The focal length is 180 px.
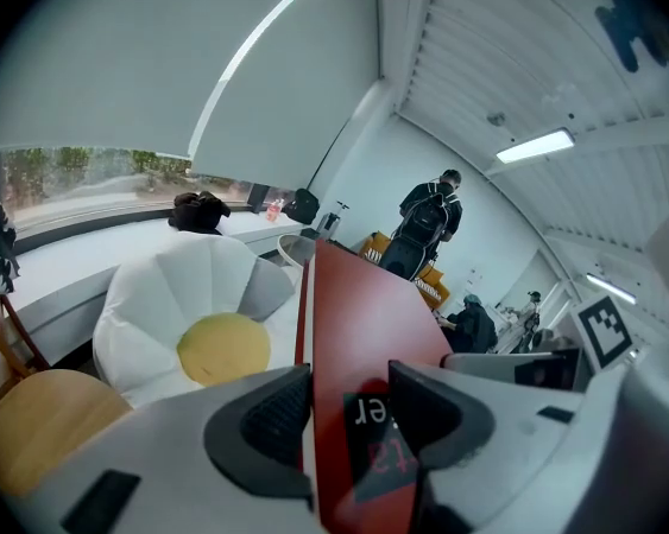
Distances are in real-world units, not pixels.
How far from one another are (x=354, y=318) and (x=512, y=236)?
172.76 inches

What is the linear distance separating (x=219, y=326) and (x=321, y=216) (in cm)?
235.2

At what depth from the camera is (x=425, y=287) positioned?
2.822 metres

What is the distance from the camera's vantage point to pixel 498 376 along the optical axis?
0.090 metres

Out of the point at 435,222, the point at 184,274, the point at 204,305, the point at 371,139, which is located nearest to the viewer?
the point at 184,274

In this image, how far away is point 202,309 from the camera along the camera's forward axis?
0.676 meters

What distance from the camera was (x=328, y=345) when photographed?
110 mm

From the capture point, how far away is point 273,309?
2.859 feet

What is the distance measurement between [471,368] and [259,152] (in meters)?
1.457

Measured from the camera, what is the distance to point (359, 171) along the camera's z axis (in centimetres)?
296.2

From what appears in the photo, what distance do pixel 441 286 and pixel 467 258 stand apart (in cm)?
87.0

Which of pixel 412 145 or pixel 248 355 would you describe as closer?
pixel 248 355

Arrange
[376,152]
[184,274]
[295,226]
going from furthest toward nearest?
[376,152]
[295,226]
[184,274]

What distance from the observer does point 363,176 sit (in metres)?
2.973

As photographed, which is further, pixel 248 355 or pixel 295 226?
pixel 295 226

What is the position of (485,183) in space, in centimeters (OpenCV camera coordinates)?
(275.8, -160.4, 250.8)

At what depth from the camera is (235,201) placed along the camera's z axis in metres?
1.432

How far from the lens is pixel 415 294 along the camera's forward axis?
20.4 centimetres

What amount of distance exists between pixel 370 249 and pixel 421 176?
163.2 centimetres

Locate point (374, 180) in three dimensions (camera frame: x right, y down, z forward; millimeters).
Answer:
(699, -1541, 2962)

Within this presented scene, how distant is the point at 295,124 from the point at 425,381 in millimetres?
1680

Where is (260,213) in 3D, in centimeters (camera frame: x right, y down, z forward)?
(-71.9, -52.9, 165.9)

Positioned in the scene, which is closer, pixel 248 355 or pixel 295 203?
pixel 248 355
